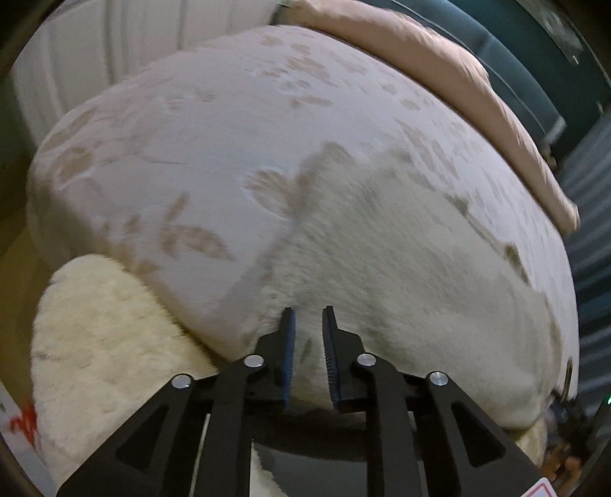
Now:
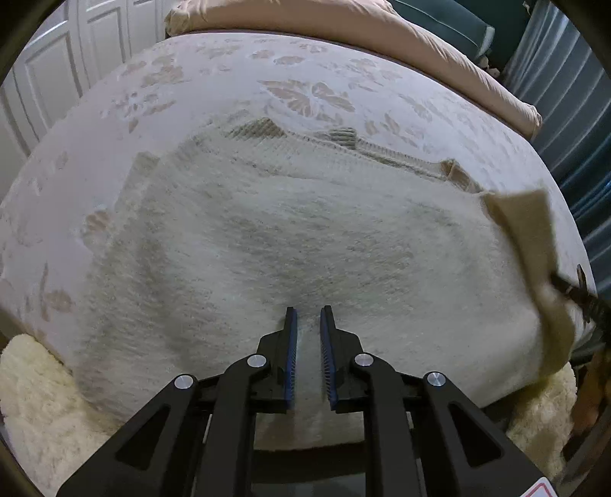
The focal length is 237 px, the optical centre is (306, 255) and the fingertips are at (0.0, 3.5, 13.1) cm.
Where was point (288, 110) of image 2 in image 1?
[420, 160]
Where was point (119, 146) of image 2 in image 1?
[285, 118]
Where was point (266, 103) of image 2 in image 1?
[406, 146]
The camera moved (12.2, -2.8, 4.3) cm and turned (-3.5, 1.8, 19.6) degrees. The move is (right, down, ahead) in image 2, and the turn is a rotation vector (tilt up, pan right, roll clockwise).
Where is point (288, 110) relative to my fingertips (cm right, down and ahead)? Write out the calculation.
Match in image 1: (420, 160)
Lens distortion: too large to triangulate
Estimated depth ≈ 25.3 cm
Right of the camera ≈ -2.3 cm
Down from the camera ≈ -18.0 cm
Offset = (right, down, depth) - fingertips = (-2.3, -18.0, 25.3) - (0.0, 3.5, 13.1) = (-2.3, -21.5, 12.2) cm
If I closed now, would that point be between the fingertips? no
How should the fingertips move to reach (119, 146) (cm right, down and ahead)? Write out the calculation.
Match in image 1: (285, 118)
Lens distortion: too large to triangulate
Estimated depth ≈ 17.6 cm
Right of the camera ≈ -20.4 cm
Down from the camera ≈ -11.9 cm
Offset = (right, down, depth) - fingertips = (-20.4, -11.9, 17.6) - (0.0, 3.5, 13.1) = (-20.4, -15.4, 4.5) cm
If I closed now, would that point be between the fingertips? no
